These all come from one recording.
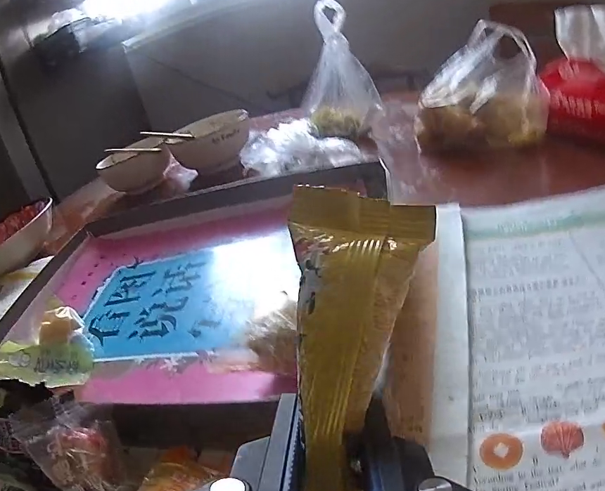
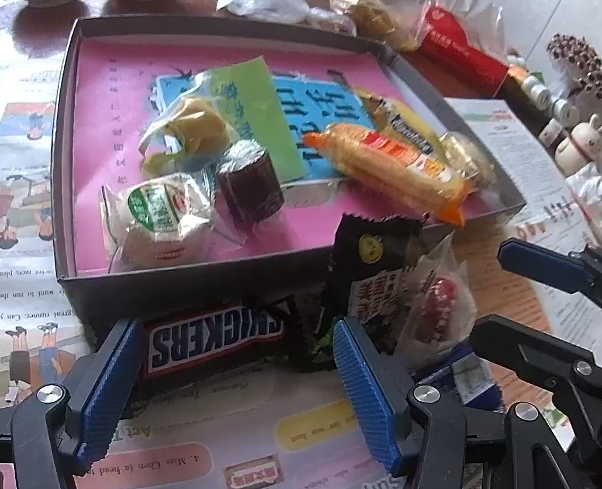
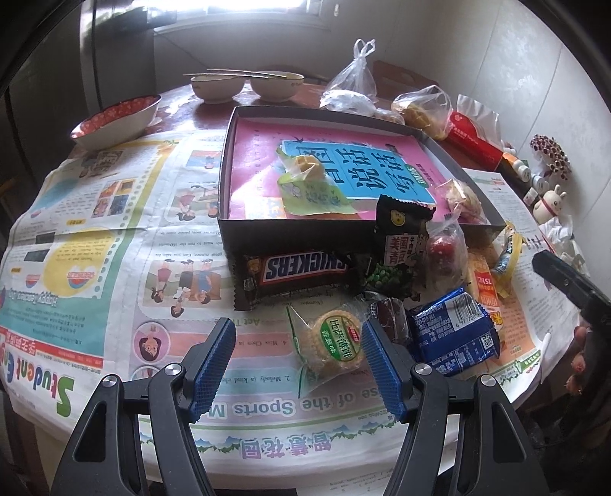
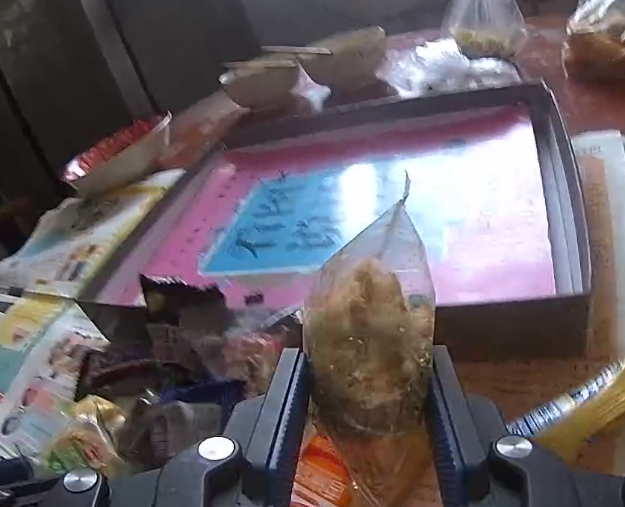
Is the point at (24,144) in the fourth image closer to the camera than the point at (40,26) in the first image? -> No
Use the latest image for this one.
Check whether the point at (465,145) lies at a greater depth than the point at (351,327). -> Yes
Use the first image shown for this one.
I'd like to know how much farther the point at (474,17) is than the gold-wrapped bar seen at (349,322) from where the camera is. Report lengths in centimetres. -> 102.3 cm
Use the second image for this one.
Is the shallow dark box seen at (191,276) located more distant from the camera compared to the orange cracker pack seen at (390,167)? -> No
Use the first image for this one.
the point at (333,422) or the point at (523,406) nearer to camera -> The point at (333,422)
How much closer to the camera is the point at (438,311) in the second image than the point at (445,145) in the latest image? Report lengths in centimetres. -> 17.4 cm
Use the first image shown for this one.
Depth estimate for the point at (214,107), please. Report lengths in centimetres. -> 139.8 cm
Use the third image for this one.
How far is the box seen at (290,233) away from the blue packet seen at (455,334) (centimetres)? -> 12.7 cm
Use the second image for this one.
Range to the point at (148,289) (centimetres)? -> 11.7 cm
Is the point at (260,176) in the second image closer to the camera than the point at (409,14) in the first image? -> Yes
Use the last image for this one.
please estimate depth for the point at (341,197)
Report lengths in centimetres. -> 31.9 cm
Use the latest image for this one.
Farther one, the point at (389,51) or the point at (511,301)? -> The point at (389,51)
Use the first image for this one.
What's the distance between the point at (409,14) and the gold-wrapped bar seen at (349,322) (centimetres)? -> 132.4 cm
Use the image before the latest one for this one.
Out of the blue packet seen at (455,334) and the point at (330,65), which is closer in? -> The blue packet seen at (455,334)
